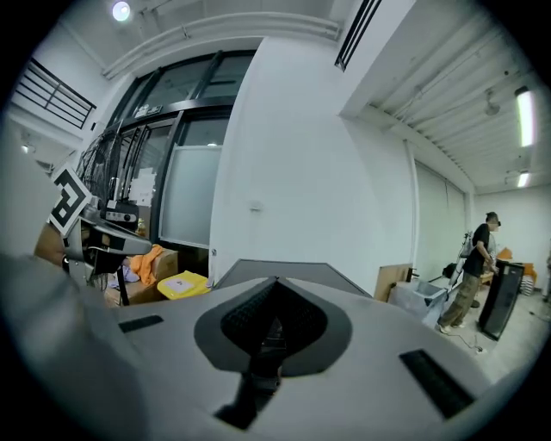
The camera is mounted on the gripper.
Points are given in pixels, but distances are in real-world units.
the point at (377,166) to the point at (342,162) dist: 46 cm
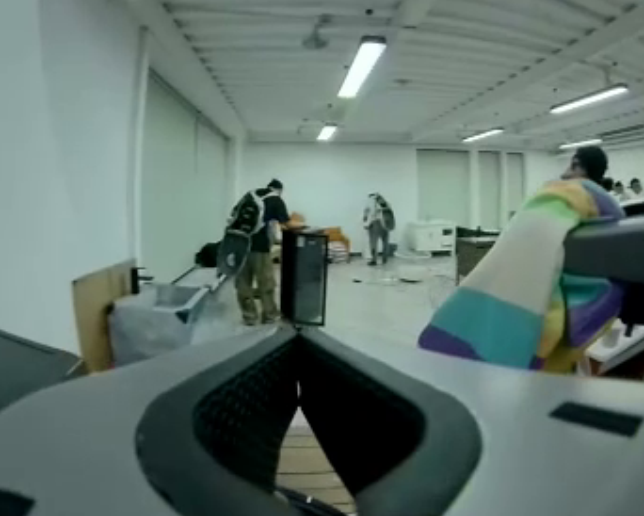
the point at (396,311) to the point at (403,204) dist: 262 cm
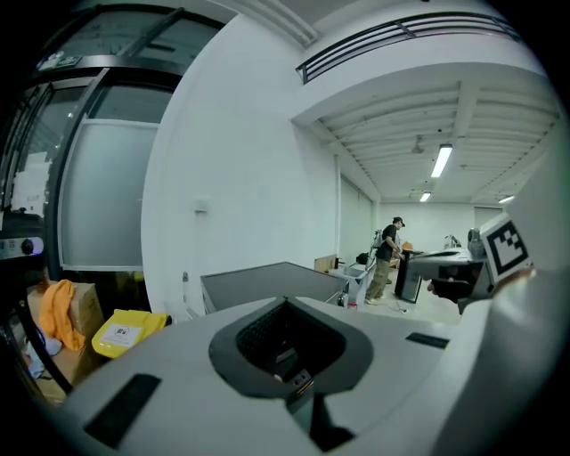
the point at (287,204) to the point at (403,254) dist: 263 cm
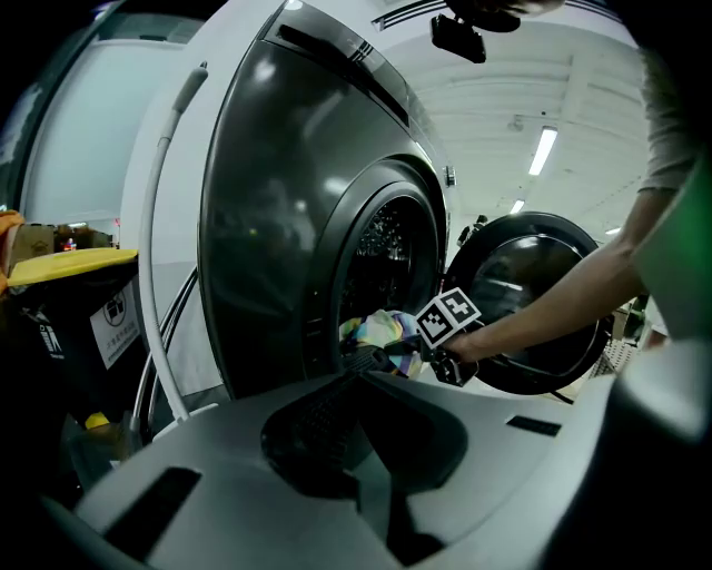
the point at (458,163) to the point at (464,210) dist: 273 cm
